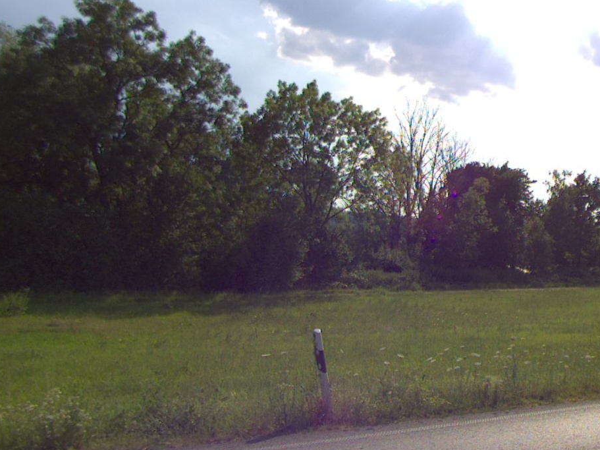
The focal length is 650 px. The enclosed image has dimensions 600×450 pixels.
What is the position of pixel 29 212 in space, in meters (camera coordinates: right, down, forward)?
(-12.61, -0.47, 33.62)

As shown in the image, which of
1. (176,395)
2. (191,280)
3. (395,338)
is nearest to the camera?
(176,395)

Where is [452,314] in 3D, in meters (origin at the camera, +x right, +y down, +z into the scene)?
(6.23, 3.50, 25.88)

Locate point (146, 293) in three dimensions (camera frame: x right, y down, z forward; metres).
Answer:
(-7.02, 3.15, 31.83)

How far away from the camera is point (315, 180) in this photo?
133 ft

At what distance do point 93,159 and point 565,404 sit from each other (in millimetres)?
35537

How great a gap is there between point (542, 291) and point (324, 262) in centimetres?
1561

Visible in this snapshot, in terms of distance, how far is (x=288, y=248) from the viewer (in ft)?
134

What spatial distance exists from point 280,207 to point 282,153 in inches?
300

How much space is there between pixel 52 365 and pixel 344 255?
118ft

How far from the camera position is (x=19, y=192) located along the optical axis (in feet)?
110

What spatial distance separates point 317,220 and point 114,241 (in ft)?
46.2

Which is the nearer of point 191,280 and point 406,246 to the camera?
point 191,280

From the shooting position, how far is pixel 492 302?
1289 inches

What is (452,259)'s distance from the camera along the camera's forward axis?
55730mm

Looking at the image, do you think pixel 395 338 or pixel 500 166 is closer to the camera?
pixel 395 338

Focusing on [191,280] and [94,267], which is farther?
[191,280]

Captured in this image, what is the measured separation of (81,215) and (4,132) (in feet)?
16.3

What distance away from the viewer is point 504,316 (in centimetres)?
2630

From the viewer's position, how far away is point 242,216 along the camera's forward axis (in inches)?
1706

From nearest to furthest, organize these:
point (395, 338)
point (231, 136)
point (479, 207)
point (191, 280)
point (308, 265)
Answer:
point (395, 338)
point (191, 280)
point (231, 136)
point (308, 265)
point (479, 207)

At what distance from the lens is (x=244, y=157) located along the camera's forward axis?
163ft

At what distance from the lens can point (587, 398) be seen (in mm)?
7963
